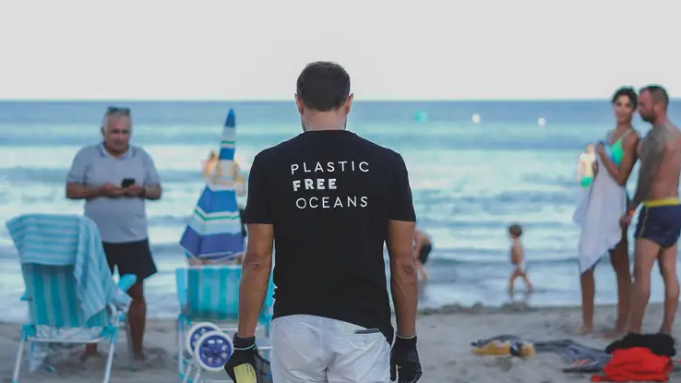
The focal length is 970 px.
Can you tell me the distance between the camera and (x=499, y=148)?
43548 mm

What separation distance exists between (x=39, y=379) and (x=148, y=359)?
775 millimetres

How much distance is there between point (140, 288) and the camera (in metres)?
6.39

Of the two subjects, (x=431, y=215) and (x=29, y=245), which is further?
(x=431, y=215)

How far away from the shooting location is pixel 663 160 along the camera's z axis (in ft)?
21.2

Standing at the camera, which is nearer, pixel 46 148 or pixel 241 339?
pixel 241 339

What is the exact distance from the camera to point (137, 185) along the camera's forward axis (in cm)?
613

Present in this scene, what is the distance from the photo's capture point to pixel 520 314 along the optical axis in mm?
8468

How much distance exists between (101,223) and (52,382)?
3.38 feet

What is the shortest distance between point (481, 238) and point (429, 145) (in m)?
28.6

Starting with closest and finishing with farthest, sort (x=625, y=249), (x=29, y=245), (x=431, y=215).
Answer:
(x=29, y=245) < (x=625, y=249) < (x=431, y=215)

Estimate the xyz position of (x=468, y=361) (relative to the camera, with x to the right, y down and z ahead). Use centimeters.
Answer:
(88, 116, 660)

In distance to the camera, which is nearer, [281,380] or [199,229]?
[281,380]

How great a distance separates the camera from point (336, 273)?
2775mm

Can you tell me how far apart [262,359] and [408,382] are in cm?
51

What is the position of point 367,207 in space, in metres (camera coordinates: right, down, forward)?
(0.08, 0.04, 2.75)

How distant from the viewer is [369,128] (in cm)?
5526

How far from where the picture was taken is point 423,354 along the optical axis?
6809mm

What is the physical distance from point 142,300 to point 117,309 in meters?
0.42

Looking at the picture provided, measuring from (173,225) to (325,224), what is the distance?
14.9 m

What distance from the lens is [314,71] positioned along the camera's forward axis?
2787mm

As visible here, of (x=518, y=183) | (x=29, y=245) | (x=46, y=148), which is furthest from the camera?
(x=46, y=148)

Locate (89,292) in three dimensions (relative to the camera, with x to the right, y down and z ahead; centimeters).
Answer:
(-147, 59, 565)
